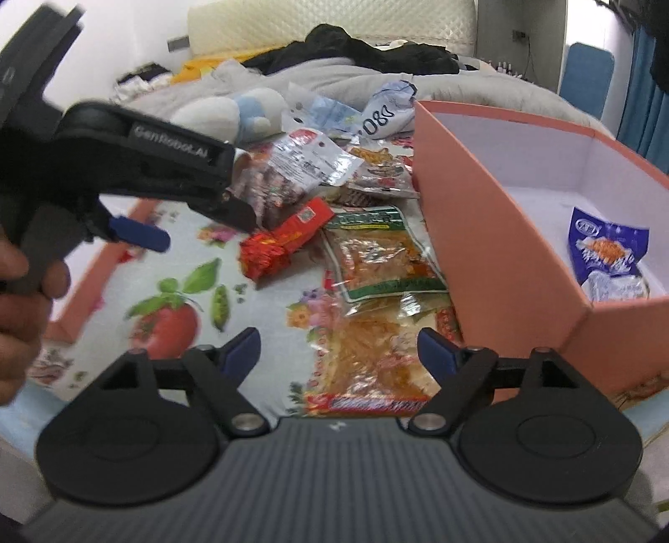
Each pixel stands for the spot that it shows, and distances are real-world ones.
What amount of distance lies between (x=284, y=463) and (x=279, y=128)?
55.6cm

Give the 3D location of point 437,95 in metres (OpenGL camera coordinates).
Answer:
(0.225, 0.378, -0.620)

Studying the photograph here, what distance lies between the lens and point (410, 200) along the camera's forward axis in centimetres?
37.6

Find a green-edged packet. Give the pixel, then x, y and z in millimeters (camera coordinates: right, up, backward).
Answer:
(380,255), at (36, 3, -271)

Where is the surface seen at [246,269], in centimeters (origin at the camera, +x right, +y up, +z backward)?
(-8.5, -1.0, -27.6)

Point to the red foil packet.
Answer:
(284, 242)

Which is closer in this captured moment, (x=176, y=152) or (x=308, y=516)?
(x=308, y=516)

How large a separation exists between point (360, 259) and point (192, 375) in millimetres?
206

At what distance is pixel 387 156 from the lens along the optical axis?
1.438ft

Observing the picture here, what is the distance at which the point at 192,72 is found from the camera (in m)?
1.38

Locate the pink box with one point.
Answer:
[480, 217]

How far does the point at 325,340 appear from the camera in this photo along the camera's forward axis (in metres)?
0.22

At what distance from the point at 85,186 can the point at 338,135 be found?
450 millimetres

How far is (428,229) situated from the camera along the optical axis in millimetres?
319

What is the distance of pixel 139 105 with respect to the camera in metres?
0.85

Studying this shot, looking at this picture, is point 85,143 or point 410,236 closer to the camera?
point 85,143

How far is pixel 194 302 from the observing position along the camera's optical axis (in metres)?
0.26

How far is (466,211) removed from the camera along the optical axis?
0.681 feet

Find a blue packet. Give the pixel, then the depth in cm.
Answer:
(606,250), 24.8 cm

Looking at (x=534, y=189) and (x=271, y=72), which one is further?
(x=271, y=72)

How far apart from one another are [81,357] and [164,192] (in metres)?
0.20
